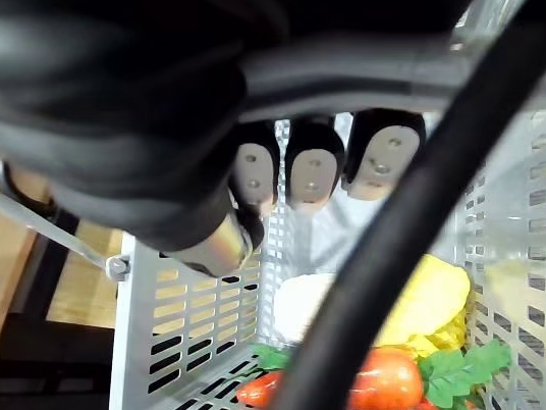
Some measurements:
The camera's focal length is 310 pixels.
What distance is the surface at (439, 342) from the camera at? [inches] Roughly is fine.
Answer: approximately 10 in
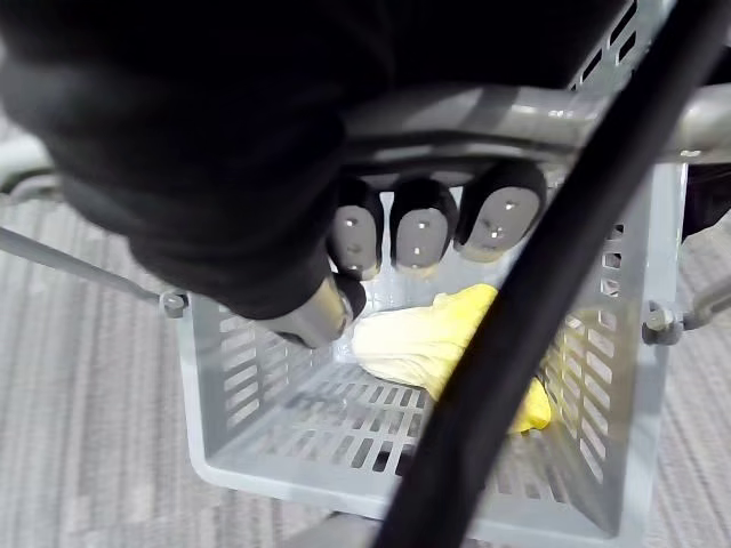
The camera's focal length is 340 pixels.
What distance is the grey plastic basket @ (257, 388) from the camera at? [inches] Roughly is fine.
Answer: approximately 12 in
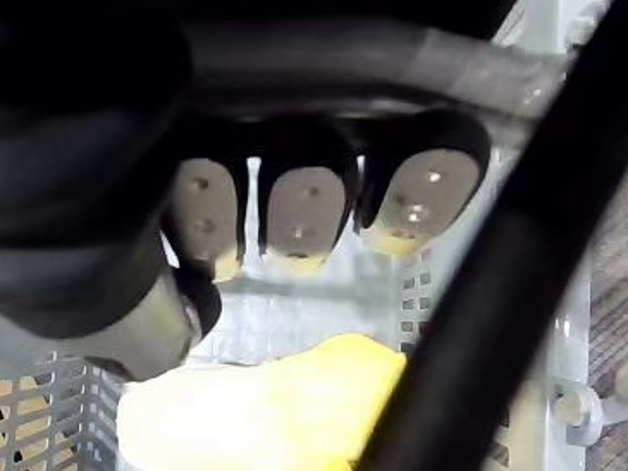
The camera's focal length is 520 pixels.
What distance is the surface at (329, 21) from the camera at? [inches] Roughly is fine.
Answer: approximately 3 in
